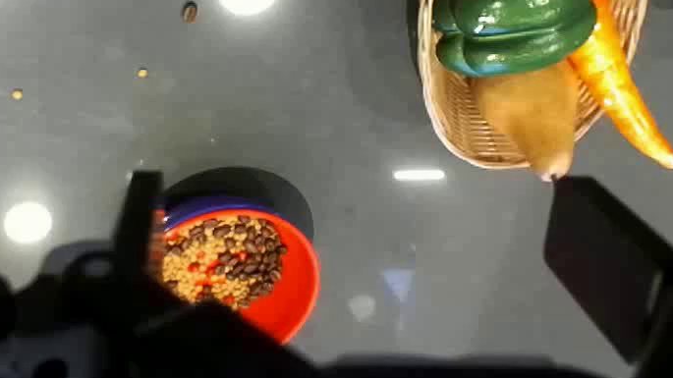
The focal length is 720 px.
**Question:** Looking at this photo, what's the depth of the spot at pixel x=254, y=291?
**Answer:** Approx. 56.4 cm

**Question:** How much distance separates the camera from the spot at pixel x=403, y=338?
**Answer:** Approx. 68.6 cm

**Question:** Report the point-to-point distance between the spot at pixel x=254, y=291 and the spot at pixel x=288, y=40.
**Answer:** Approx. 20.1 cm

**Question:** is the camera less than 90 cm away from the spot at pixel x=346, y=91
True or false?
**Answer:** True

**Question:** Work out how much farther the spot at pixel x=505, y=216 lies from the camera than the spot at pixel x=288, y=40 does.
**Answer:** Approx. 17.1 cm

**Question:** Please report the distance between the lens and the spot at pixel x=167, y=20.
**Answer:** Approx. 43.4 cm

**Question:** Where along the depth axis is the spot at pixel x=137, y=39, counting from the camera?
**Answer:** Approx. 43.3 cm

